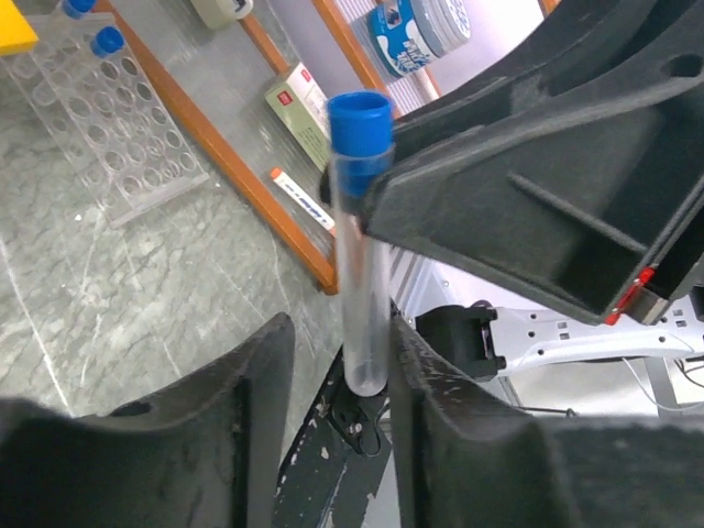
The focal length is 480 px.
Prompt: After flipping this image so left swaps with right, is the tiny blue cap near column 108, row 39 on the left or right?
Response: right

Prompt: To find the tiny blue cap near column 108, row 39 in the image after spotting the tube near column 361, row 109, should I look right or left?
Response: left

